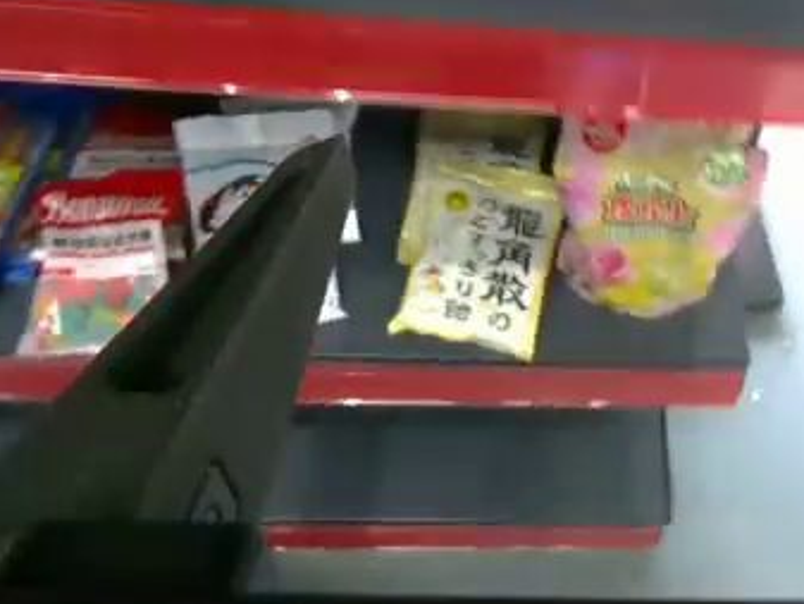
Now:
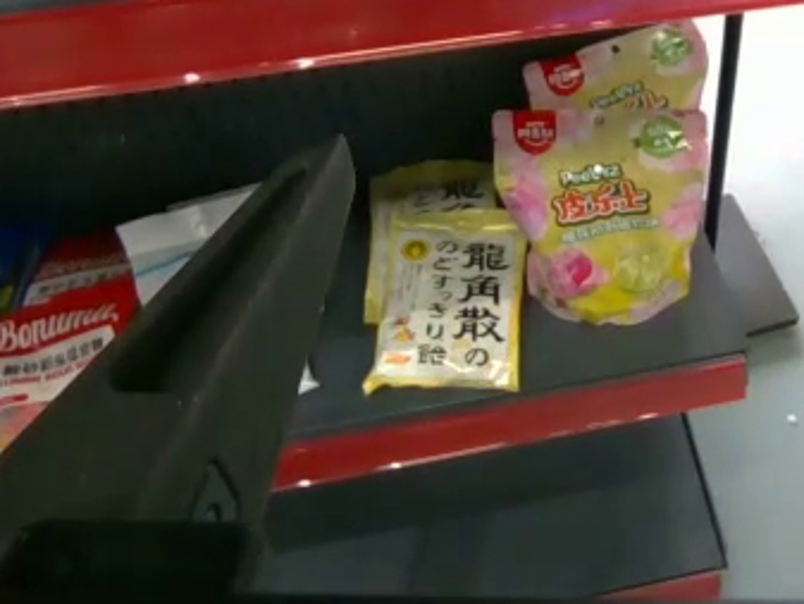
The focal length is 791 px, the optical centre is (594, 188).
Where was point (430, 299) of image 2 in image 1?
[464, 255]
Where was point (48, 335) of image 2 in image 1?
[98, 215]
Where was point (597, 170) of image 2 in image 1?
[654, 182]
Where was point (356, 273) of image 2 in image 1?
[393, 206]
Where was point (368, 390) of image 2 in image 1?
[392, 331]
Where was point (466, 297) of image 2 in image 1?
[498, 259]
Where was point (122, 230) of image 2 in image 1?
[178, 126]
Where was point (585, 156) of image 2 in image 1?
[646, 167]
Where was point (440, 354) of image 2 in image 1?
[465, 311]
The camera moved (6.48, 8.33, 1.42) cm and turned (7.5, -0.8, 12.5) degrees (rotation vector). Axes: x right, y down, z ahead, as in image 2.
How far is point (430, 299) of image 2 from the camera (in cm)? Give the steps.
Match in image 1: (464, 255)
Lens distortion: small
Corrected for the turn = (464, 255) rotated by (-7.5, 0.8, -12.5) degrees = (502, 386)
Disparity in y = 386 - 299 = 87 px
Pixels from centre = 386 - 188 = 198 px
Depth = (focal length * move down - pixels from centre * move ahead) / disparity = (791 * 8.33 - 198 * 1.42) / 87 = (6589.03 - 281.16) / 87 = 6307.87 / 87 = 72.5 cm
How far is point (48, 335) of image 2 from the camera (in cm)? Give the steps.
Match in image 1: (98, 215)
Lens distortion: small
Corrected for the turn = (98, 215) rotated by (-7.5, 0.8, -12.5) degrees = (132, 426)
Disparity in y = 426 - 335 = 91 px
Pixels from centre = 426 - 188 = 238 px
Depth = (focal length * move down - pixels from centre * move ahead) / disparity = (791 * 8.33 - 238 * 1.42) / 91 = (6589.03 - 337.96) / 91 = 6251.07 / 91 = 68.7 cm
